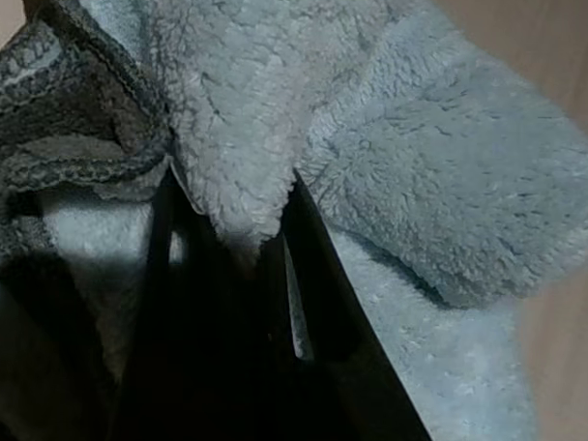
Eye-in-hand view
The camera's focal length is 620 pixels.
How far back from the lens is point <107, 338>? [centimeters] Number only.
11.1
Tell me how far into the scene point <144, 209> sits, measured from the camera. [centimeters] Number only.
11.5
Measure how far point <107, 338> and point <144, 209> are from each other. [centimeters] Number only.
2.5
